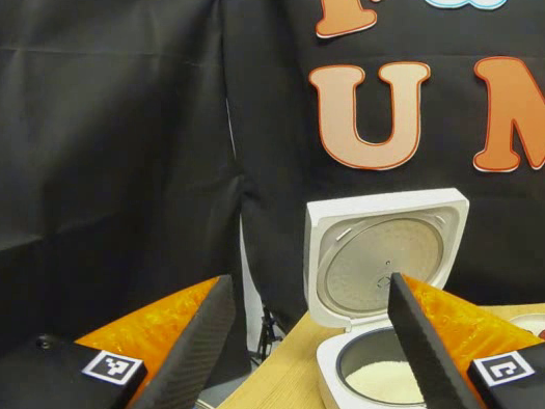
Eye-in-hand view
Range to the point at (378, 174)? The image puts the point at (378, 174) at a depth of 79.1 cm.
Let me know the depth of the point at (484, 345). The point at (484, 345) lies at roughly 8.3 cm from the camera.
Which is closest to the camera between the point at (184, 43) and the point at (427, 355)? Weighing the point at (184, 43) against the point at (427, 355) for camera distance, the nearer is the point at (427, 355).
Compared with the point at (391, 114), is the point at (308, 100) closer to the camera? Nope
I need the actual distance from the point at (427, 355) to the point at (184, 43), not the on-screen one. From the point at (427, 355) to the point at (184, 43) it is 92.8 cm.
